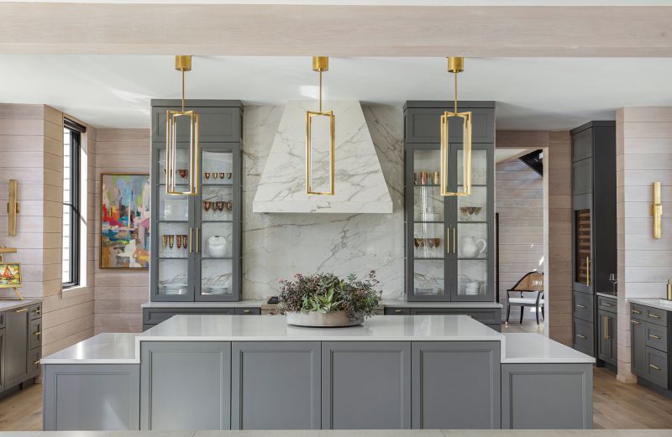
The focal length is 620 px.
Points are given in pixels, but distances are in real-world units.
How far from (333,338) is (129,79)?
2.88 m

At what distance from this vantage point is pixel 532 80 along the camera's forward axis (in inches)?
196

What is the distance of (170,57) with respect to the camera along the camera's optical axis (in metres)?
4.39

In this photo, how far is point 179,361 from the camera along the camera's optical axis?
3.55 meters

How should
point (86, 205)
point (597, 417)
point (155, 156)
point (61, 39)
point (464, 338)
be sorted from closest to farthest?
point (61, 39) → point (464, 338) → point (597, 417) → point (155, 156) → point (86, 205)

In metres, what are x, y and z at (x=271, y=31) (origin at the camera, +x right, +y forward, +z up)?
(-0.29, 2.74, 0.83)

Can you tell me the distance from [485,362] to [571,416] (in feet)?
1.91

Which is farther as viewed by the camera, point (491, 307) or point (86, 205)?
point (86, 205)

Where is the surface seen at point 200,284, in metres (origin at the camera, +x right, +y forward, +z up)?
(-1.27, 5.76, -0.62)

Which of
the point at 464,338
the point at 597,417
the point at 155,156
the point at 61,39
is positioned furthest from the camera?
the point at 155,156

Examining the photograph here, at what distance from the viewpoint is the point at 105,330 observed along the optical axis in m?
7.13

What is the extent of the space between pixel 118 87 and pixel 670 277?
536 centimetres

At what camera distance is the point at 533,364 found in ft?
11.6

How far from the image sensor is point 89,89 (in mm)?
5312

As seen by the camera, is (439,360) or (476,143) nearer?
(439,360)

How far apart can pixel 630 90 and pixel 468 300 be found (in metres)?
2.33

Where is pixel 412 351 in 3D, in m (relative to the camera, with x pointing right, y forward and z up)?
(0.44, 3.57, -0.77)

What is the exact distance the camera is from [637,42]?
278 centimetres

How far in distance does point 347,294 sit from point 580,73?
263 centimetres

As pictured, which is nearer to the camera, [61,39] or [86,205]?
[61,39]

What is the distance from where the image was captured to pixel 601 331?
6496 millimetres

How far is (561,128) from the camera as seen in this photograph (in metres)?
7.17

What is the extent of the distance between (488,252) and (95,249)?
14.7 feet
